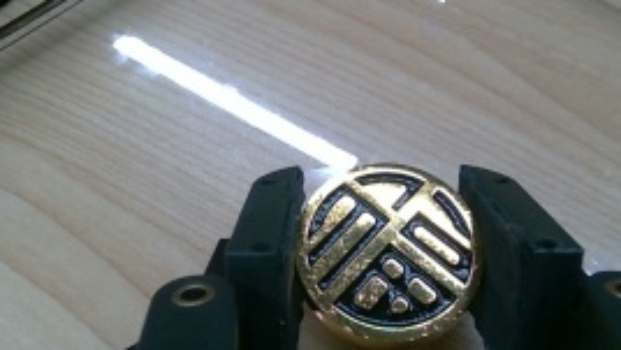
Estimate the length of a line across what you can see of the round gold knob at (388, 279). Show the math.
True span ≈ 3.0 cm
Edge pixels: (388, 165), (388, 344)
Span in pixels = 344 - 165 = 179 px
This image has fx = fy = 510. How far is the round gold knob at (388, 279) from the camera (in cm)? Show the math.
Distance = focal length × true span / span in pixels = 510 × 3.0 / 179 = 8.5 cm
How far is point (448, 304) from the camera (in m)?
0.079
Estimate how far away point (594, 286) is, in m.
0.067
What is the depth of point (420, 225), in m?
0.084
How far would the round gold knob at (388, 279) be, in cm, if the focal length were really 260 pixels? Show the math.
Distance = focal length × true span / span in pixels = 260 × 3.0 / 179 = 4.4 cm
